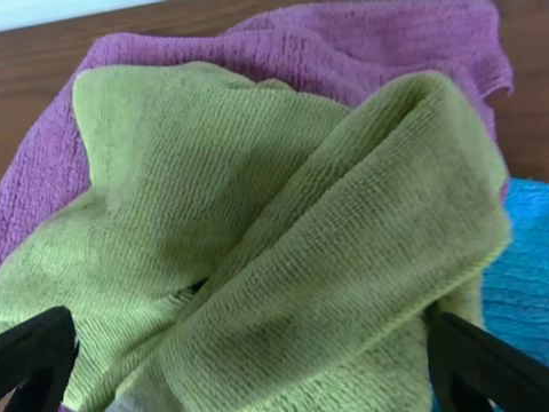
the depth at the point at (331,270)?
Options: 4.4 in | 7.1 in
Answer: 4.4 in
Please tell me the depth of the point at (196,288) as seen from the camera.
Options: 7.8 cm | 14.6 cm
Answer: 14.6 cm
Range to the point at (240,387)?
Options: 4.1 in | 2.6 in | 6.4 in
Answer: 4.1 in
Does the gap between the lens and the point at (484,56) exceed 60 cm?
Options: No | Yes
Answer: No
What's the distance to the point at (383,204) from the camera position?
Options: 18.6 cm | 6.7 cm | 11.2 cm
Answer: 11.2 cm
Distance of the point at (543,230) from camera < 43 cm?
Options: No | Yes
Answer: Yes
